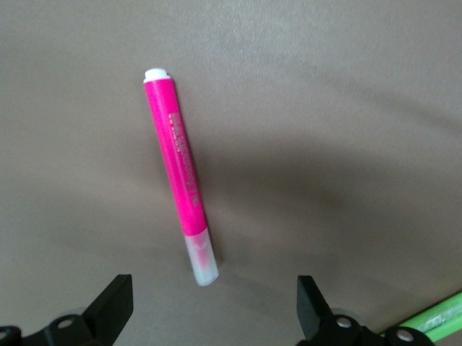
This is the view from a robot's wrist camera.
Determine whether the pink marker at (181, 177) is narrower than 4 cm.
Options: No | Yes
Yes
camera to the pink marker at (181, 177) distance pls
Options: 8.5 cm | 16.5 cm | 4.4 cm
16.5 cm
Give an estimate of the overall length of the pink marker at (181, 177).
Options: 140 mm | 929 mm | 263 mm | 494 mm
140 mm
